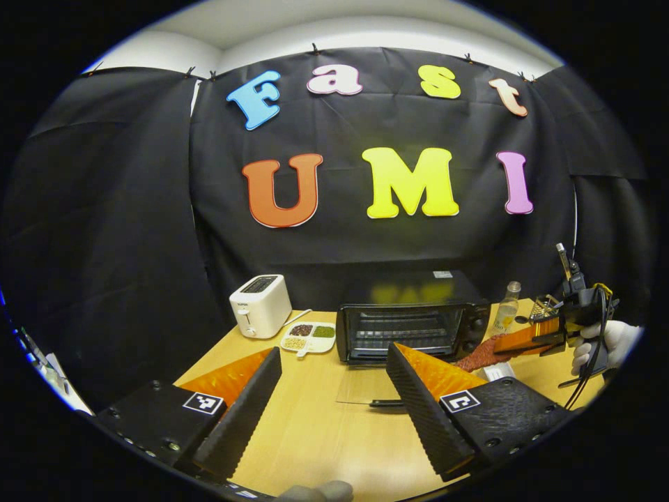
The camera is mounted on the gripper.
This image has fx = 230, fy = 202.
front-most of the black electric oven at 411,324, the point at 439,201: the black electric oven at 411,324
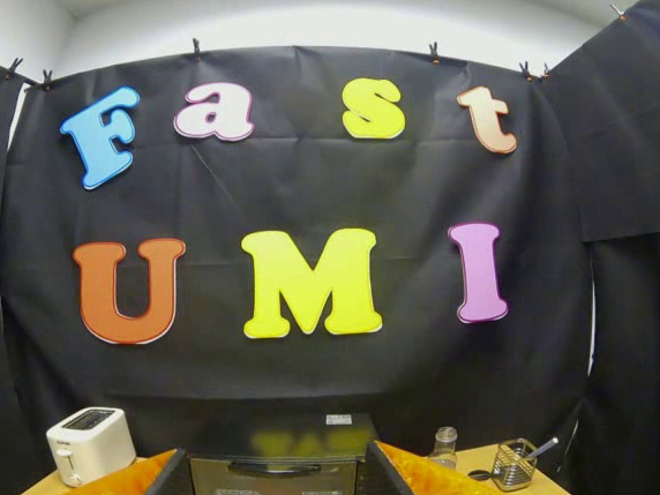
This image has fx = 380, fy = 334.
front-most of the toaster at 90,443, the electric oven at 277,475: the electric oven
